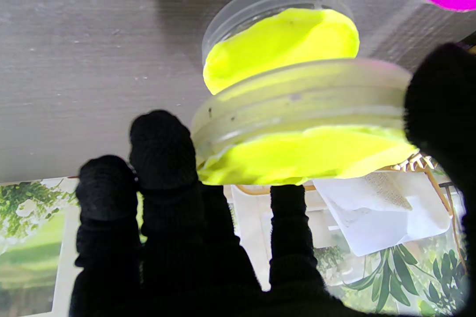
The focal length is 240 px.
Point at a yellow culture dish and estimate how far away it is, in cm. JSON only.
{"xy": [303, 35], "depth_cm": 11.1}
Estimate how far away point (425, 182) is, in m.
0.596
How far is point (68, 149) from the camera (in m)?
0.287
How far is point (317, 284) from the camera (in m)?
0.127
